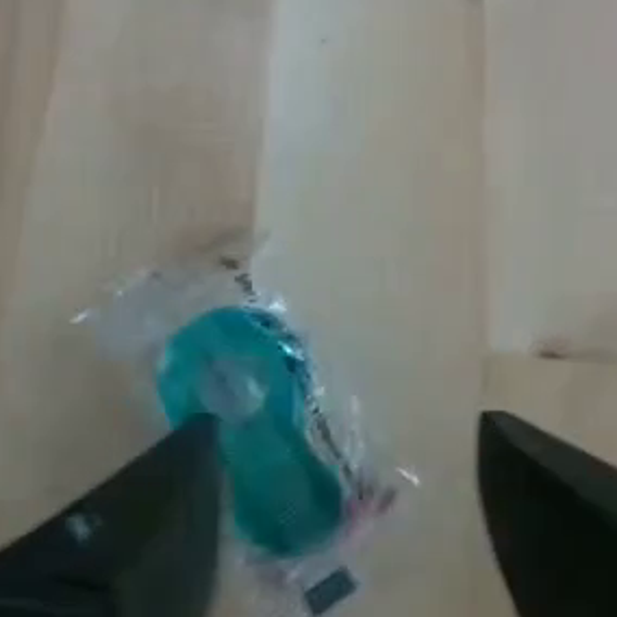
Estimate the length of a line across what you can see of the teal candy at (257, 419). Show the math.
Physical size ≈ 4.3 cm
Opposite edges: (194, 320), (332, 536)
Size in pixels = √((332 − 194)² + (536 − 320)²) = 256 px
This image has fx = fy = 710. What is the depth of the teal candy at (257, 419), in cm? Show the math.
Distance from the camera = focal length × physical size ÷ size in pixels = 710 × 4.3 ÷ 256 = 11.9 cm
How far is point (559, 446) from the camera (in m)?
0.093
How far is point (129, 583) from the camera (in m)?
0.061
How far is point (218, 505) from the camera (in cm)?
9.6
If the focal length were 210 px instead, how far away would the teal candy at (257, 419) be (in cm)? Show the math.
Distance from the camera = focal length × physical size ÷ size in pixels = 210 × 4.3 ÷ 256 = 3.5 cm
